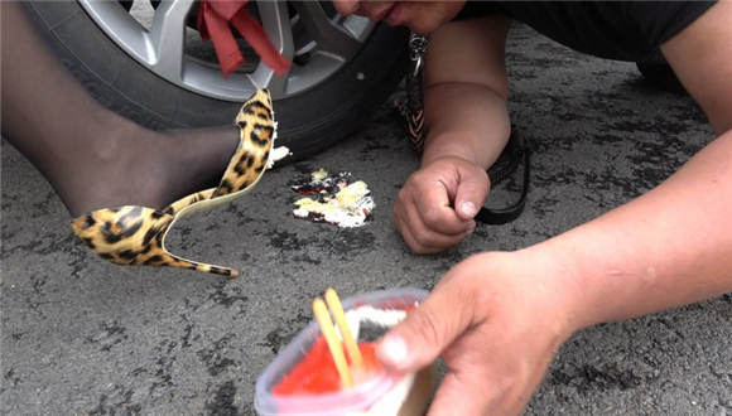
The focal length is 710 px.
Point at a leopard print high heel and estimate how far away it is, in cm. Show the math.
Location: (154, 223)
Opposite edges: (106, 259), (275, 130)
Size in pixels = √((275 − 106)² + (259 − 130)²) = 213 px
Real size ≈ 22.0 cm
Distance = focal length × real size ÷ size in pixels = 710 × 22.0 ÷ 213 = 73.3 cm
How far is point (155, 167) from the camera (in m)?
0.773
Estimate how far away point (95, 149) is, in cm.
75.2
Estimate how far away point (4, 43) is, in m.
0.722
